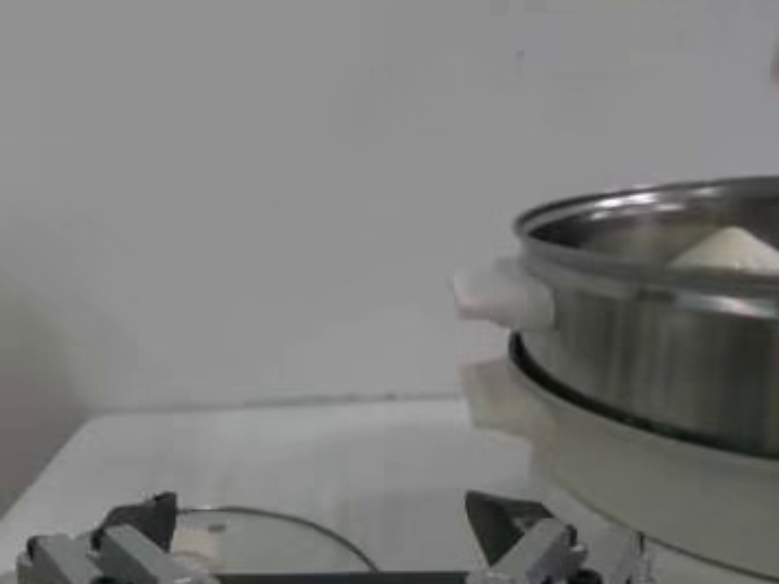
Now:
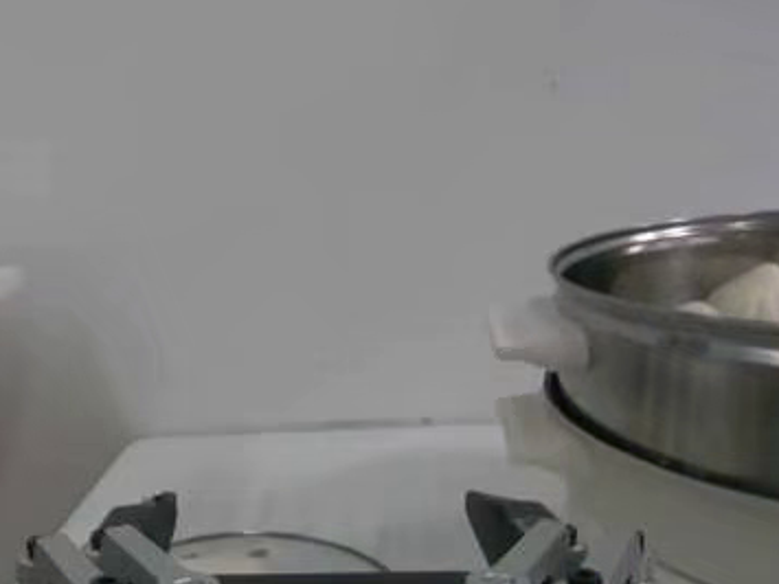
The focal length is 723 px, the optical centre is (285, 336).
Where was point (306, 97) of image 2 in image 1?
[267, 62]
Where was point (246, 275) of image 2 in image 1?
[206, 246]
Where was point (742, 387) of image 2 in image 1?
[710, 339]
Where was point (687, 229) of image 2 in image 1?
[653, 196]
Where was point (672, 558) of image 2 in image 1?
[638, 523]
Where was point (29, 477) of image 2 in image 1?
out of view
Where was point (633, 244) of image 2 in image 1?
[597, 210]
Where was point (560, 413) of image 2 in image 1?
[524, 376]
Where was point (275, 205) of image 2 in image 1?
[235, 173]
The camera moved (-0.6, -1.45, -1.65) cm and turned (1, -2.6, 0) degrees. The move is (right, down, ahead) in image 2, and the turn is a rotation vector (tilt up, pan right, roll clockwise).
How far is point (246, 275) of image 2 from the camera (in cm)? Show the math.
Same point in image 1: (206, 246)
Lens distortion: small
With the camera's turn undone = (206, 246) rotated by (-1, 2.6, 0) degrees = (239, 259)
Parallax in y = 259 - 275 = -16 px
Pixels from centre = 259 - 336 = -77 px
Depth = (focal length · move down - pixels from centre · move ahead) / parallax = (723 · (-1.45) - (-77) · (-1.65)) / (-16) = (-1048.35 - 127.05) / (-16) = -1175.4 / (-16) = 73.5 cm
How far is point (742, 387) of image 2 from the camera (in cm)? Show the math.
Same point in image 1: (710, 339)
Lens distortion: small
With the camera's turn undone = (710, 339) rotated by (-1, 2.6, 0) degrees = (755, 352)
Parallax in y = 352 - 387 = -35 px
Pixels from centre = 352 - 336 = 16 px
Depth = (focal length · move down - pixels from centre · move ahead) / parallax = (723 · (-1.45) - 16 · (-1.65)) / (-35) = (-1048.35 - (-26.4)) / (-35) = -1021.95 / (-35) = 29.2 cm
